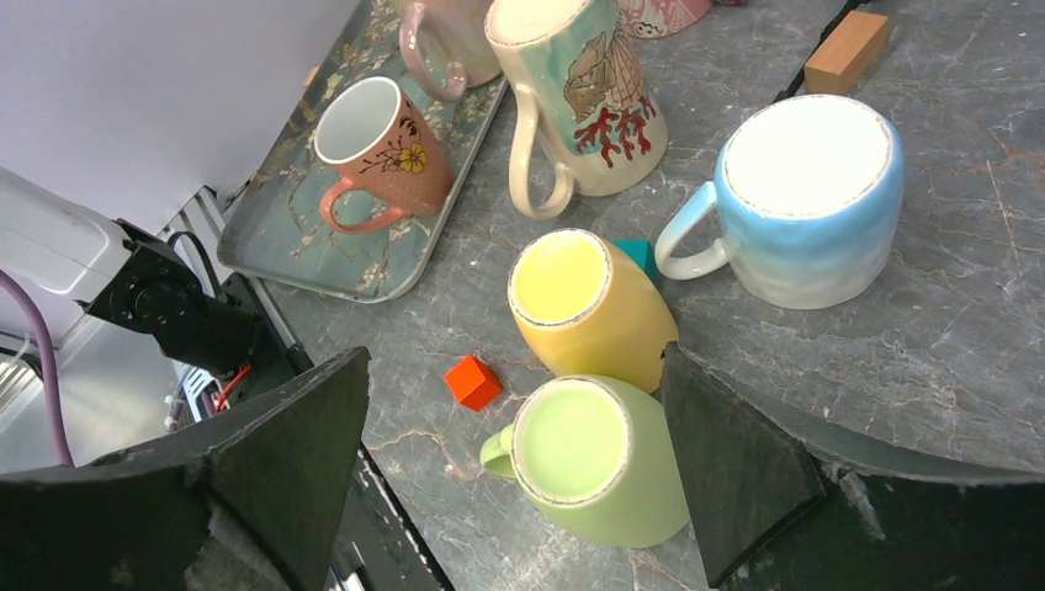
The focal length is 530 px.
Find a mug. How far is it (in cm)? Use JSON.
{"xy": [804, 191], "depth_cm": 24.3}
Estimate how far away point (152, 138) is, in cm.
64.2
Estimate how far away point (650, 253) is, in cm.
34.4
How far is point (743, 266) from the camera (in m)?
0.29
